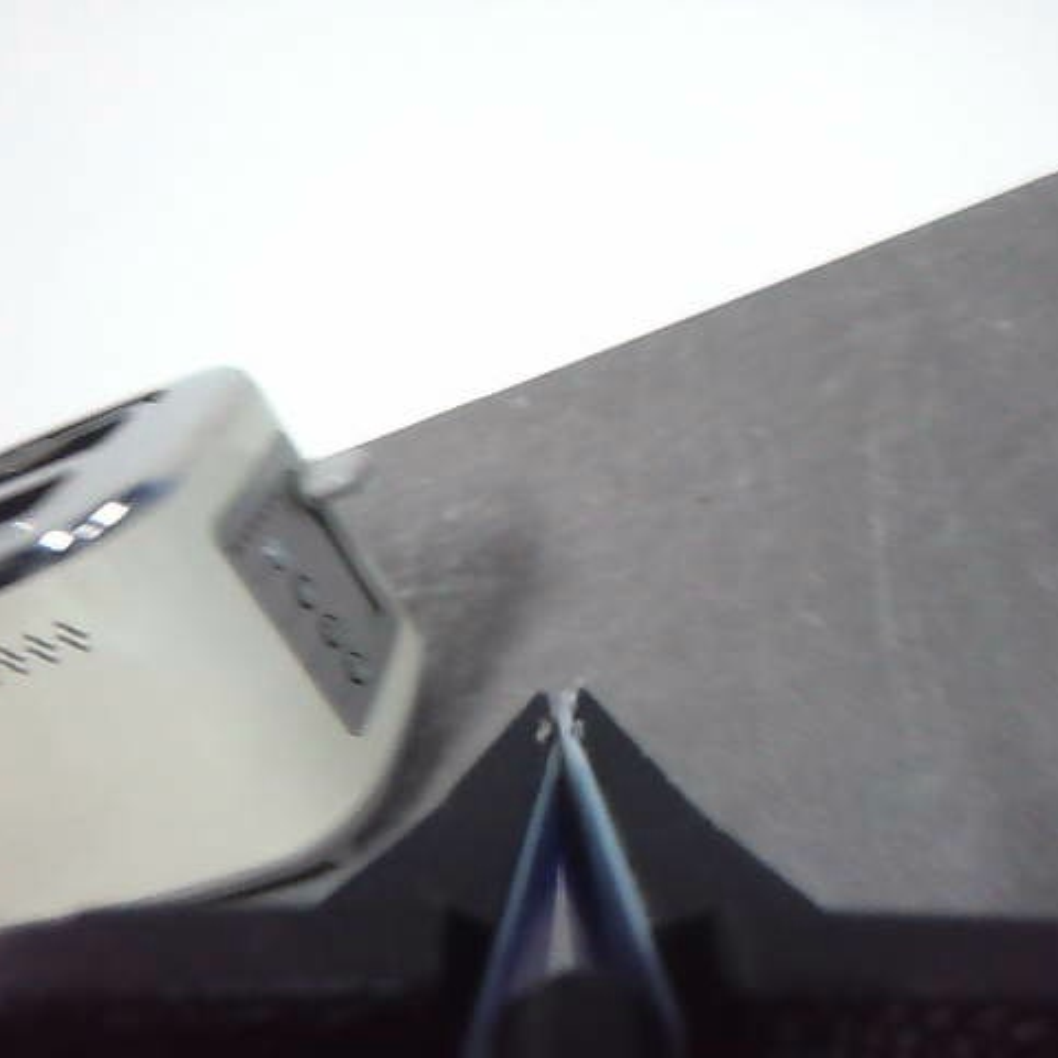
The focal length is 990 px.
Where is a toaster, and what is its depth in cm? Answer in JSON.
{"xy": [131, 662], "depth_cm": 34.7}
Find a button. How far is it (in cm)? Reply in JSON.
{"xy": [307, 594], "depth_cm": 39.7}
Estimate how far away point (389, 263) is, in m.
0.76
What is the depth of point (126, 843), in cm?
39.2
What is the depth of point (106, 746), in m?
0.36
